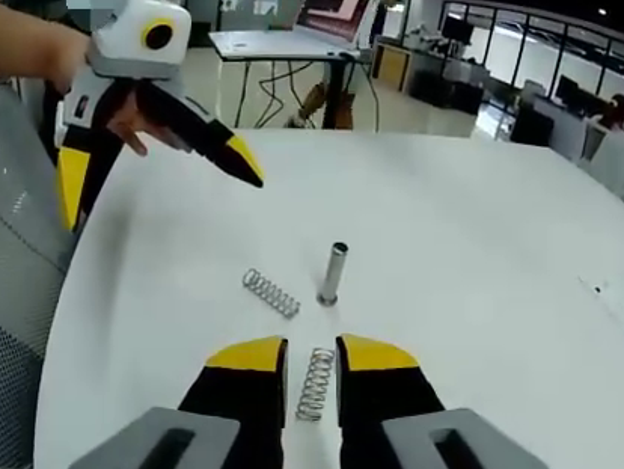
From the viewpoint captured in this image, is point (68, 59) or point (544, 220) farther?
point (544, 220)

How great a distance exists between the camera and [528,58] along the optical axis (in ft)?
12.351

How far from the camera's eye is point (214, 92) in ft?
9.858

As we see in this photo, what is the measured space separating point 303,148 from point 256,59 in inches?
6.90

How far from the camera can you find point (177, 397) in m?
0.170

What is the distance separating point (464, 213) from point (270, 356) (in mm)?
393

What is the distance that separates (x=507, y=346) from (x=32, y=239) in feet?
1.426

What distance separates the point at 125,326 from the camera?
0.661ft

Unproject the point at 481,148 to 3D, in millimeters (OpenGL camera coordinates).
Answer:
(413, 198, -675)

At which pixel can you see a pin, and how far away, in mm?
(333, 273), 236 mm

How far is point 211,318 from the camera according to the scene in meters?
0.226

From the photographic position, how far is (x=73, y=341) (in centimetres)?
17.7

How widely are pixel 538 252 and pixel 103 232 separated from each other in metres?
0.525

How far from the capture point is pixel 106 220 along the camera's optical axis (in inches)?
11.40

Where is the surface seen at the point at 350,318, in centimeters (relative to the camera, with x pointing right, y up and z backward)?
(3.0, -6.7, -24.6)

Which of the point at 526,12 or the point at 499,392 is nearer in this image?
the point at 499,392

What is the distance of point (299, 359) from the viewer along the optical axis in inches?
8.28

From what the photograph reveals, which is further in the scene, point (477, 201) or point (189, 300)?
point (477, 201)
